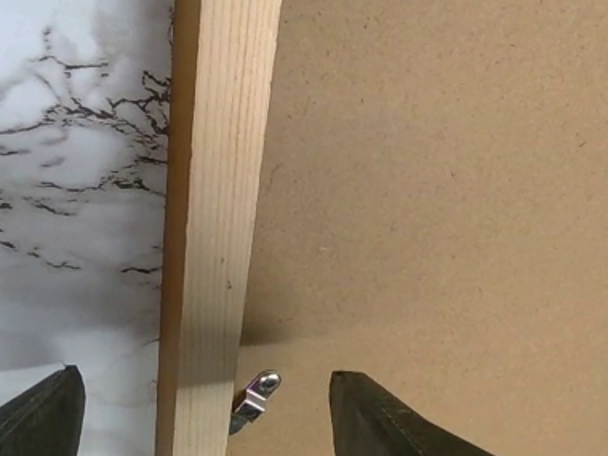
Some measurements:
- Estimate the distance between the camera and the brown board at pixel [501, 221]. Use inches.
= 6.9
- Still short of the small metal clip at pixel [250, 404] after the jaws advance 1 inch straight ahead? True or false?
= False.
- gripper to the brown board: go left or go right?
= right
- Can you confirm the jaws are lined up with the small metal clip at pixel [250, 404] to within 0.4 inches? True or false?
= False.
